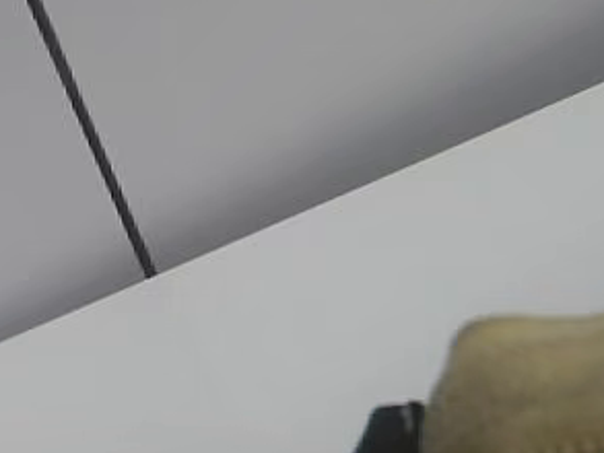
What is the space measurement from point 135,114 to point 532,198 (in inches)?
7.38

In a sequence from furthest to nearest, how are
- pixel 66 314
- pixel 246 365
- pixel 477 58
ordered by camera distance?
pixel 477 58
pixel 66 314
pixel 246 365

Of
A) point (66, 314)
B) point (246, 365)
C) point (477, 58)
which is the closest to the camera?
point (246, 365)

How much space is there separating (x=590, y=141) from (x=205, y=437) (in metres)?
0.232

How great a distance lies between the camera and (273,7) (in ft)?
1.577

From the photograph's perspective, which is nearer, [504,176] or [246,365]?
[246,365]

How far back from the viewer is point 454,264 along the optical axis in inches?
17.28

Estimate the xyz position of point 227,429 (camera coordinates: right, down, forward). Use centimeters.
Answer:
(-2.8, 7.9, 40.1)

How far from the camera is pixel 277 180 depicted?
528 millimetres

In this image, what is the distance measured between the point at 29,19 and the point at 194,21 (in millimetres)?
71

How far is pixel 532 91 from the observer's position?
57.0 centimetres

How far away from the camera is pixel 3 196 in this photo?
1.544 ft

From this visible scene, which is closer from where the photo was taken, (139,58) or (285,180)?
(139,58)

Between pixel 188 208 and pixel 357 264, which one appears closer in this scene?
pixel 357 264

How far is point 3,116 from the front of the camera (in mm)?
453

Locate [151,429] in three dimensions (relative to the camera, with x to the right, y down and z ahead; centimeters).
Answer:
(-5.8, 8.0, 41.0)

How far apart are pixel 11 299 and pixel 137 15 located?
0.147 m

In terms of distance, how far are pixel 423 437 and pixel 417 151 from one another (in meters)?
0.457

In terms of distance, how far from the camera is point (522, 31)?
54.6cm

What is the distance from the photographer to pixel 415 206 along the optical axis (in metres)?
0.476

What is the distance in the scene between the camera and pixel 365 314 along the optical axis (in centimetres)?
42.9

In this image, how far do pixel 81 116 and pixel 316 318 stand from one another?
0.462 ft

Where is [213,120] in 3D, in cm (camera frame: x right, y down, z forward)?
(-4.2, -5.1, 49.8)
